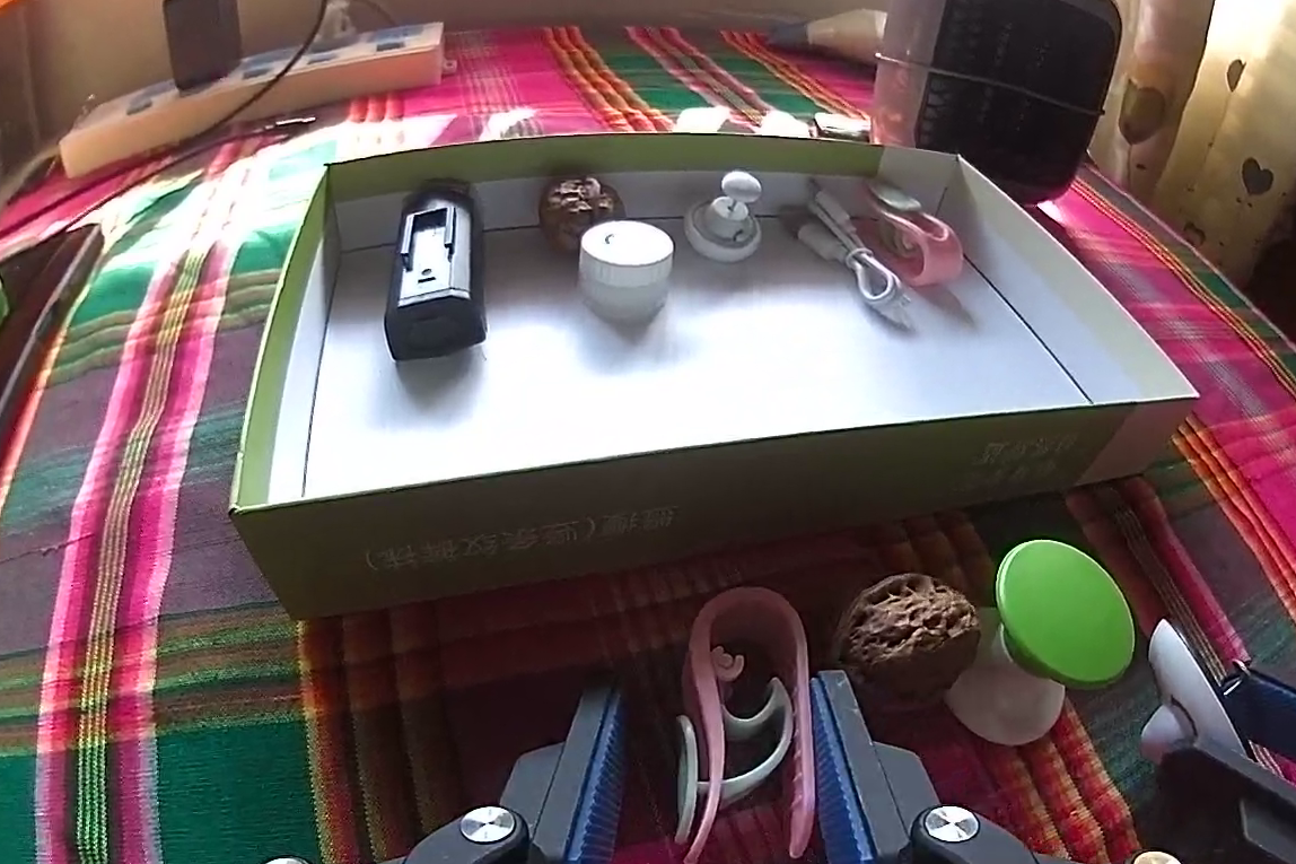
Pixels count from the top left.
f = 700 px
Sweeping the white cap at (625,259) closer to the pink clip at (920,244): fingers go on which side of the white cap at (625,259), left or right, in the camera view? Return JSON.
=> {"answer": "left"}
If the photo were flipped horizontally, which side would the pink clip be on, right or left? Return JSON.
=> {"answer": "left"}
